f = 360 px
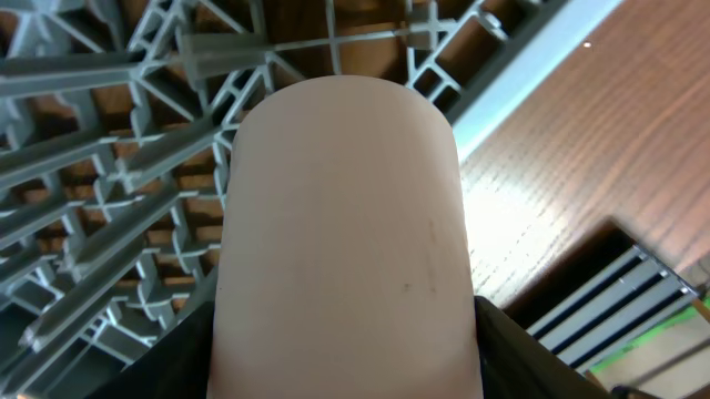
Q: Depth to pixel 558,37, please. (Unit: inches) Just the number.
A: 7
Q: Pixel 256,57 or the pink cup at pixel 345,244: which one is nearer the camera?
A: pink cup at pixel 345,244
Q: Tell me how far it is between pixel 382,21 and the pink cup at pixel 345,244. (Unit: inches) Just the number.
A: 6
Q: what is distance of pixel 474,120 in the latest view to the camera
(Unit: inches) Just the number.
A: 7
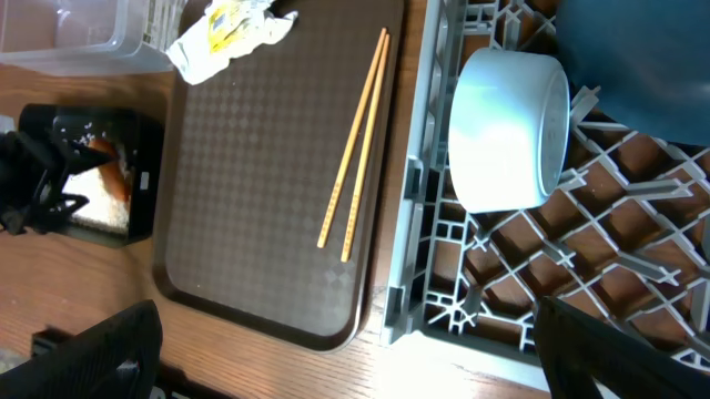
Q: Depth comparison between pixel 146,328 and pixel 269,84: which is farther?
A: pixel 269,84
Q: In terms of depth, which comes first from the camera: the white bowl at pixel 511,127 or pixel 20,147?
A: white bowl at pixel 511,127
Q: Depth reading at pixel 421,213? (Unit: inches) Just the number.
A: 11
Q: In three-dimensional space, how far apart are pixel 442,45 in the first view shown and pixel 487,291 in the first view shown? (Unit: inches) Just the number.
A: 5
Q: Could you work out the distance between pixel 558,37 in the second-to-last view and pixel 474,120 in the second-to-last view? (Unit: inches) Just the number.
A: 2
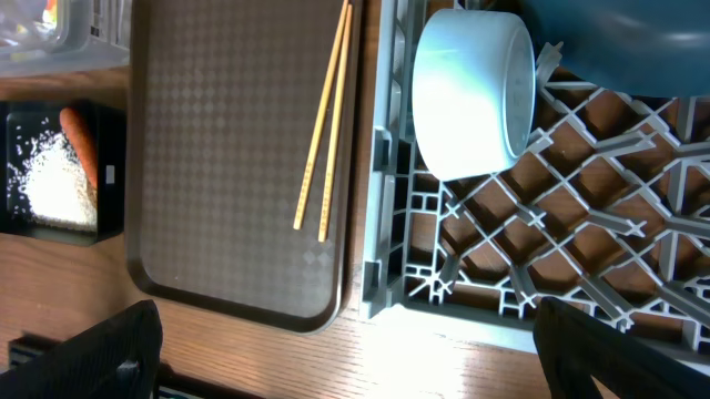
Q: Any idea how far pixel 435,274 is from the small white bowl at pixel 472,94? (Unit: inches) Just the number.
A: 7
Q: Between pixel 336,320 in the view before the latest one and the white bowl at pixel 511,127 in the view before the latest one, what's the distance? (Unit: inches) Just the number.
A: 11
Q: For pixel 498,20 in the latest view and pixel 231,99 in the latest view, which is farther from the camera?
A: pixel 231,99 in the latest view
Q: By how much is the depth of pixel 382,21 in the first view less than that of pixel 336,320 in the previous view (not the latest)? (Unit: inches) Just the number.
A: 8
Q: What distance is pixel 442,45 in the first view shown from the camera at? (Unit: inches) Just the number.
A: 7
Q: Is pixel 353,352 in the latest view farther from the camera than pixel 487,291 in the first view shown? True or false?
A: true
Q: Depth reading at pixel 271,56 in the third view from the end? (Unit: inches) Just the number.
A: 7
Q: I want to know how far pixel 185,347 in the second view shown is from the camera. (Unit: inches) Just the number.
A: 19
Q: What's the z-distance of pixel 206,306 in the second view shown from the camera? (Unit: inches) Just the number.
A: 18
